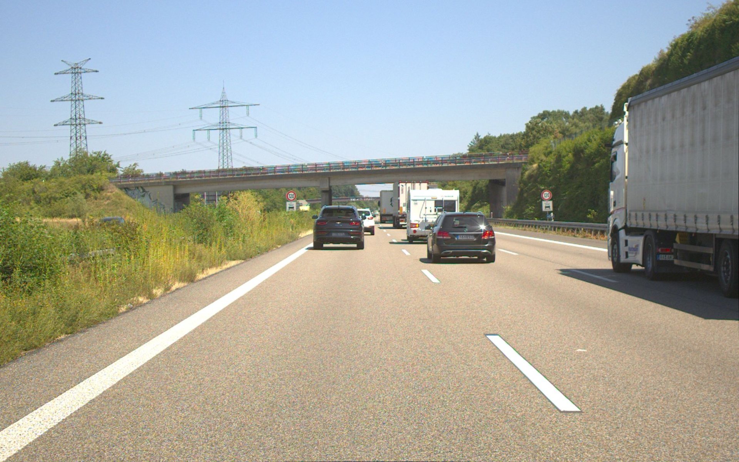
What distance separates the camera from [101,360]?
13.3 m

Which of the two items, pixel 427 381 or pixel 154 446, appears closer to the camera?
pixel 154 446

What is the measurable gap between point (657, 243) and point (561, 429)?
2024 cm

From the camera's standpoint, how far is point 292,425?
30.5ft

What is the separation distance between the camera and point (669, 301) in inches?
851

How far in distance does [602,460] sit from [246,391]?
12.7ft

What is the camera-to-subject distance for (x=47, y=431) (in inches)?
353

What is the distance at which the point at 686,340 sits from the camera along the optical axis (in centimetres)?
1532

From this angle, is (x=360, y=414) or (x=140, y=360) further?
(x=140, y=360)

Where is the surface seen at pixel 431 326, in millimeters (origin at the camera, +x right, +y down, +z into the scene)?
(836, 1293, 17166)

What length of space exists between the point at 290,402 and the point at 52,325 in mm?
5320

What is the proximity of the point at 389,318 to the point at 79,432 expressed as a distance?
968 centimetres

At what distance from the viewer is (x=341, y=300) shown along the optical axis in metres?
22.0

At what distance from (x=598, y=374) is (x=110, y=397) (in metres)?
4.55

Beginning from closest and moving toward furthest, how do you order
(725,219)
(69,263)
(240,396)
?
(240,396)
(69,263)
(725,219)

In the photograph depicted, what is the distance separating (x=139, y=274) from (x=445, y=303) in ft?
20.0

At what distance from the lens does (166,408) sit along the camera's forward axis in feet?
33.0

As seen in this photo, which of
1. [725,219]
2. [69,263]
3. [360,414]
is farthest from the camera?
[725,219]

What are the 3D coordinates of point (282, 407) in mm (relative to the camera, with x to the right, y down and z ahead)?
(-646, 1372, 10070)

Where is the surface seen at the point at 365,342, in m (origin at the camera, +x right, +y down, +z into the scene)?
(-0.02, 1.31, 15.00)

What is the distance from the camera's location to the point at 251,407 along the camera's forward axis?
32.8 ft

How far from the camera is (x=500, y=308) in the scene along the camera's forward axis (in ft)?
66.2

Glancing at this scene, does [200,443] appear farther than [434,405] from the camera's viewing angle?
No
